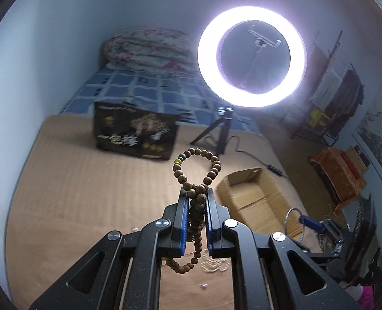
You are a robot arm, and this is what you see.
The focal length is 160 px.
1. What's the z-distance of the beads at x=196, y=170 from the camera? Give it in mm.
~471mm
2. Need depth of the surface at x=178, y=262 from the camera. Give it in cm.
~27.3cm
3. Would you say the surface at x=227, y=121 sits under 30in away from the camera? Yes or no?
yes
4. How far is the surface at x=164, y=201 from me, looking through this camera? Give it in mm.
~370mm
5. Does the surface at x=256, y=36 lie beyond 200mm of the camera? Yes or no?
yes
